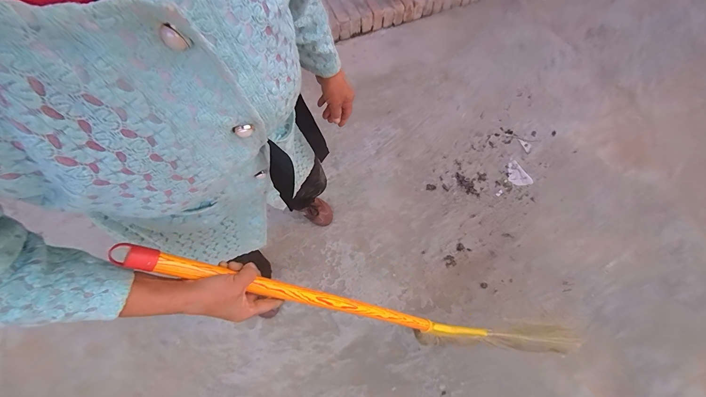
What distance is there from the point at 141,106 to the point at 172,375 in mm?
1108

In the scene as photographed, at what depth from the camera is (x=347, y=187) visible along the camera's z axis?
1.270 metres

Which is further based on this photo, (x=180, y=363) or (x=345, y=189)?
(x=345, y=189)

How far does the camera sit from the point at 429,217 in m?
1.209

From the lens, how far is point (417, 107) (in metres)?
1.441

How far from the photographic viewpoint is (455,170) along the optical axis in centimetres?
128.3

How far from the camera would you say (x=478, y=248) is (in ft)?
3.817

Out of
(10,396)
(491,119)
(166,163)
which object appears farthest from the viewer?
(491,119)

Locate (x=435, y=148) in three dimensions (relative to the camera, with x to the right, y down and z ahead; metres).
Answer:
(0.367, -0.221, 1.332)

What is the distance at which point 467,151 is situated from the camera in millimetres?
1319

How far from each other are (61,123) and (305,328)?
3.330ft

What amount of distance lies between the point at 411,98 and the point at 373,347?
110.7 centimetres

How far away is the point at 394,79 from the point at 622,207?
1.103m

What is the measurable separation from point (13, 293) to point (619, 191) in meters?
1.646

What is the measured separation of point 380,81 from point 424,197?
26.15 inches

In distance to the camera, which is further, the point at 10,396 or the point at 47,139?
the point at 10,396

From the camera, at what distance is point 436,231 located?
1.191 metres

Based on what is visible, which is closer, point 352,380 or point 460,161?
point 352,380

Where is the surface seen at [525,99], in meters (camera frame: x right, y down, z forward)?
(0.811, -0.462, 1.406)

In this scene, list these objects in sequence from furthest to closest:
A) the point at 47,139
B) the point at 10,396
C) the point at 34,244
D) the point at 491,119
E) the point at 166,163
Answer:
the point at 491,119
the point at 10,396
the point at 34,244
the point at 166,163
the point at 47,139

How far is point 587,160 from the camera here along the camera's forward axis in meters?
1.290

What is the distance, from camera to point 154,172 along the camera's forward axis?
21.6cm

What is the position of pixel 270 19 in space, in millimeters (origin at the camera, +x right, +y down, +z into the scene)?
(-59, -127, 214)
